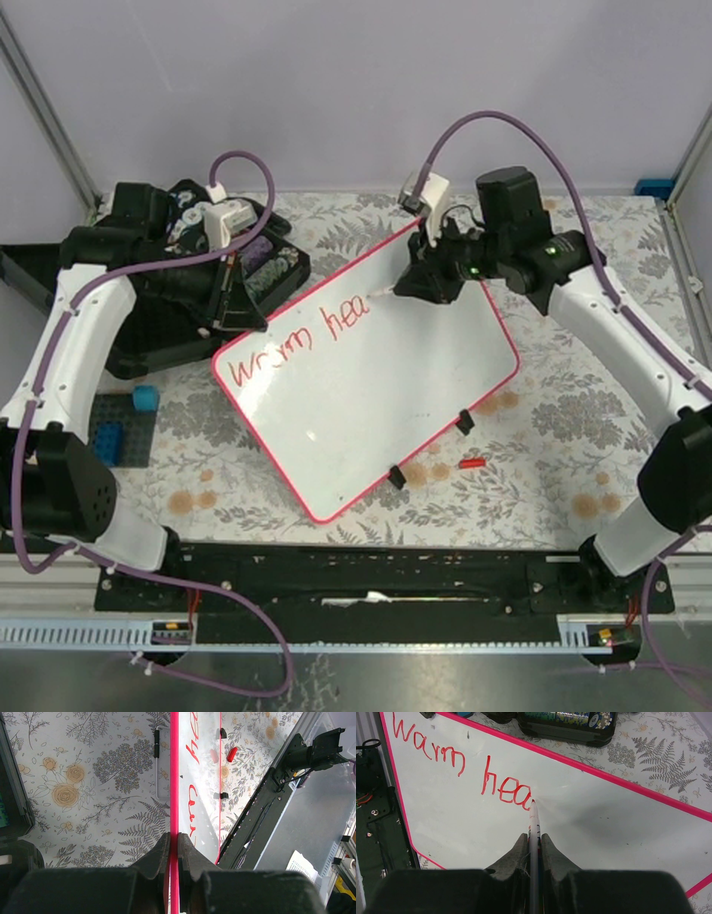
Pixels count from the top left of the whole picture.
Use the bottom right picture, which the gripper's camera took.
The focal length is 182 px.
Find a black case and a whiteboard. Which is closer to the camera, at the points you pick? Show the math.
Black case: pixel (566, 724), depth ≈ 37.9 cm
Whiteboard: pixel (482, 830), depth ≈ 26.2 cm
Depths: 26.2 < 37.9
Answer: whiteboard
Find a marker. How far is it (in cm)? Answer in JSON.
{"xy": [534, 817], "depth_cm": 16.0}
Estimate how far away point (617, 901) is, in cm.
2.9
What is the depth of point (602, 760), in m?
0.410
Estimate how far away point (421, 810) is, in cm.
30.5
